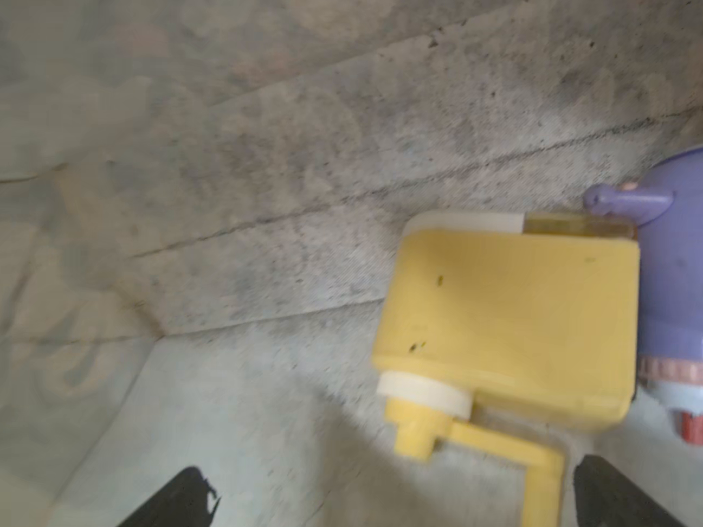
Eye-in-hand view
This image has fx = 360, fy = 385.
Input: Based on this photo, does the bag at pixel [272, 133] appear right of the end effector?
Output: no
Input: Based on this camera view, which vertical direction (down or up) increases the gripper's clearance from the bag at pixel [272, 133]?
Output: down
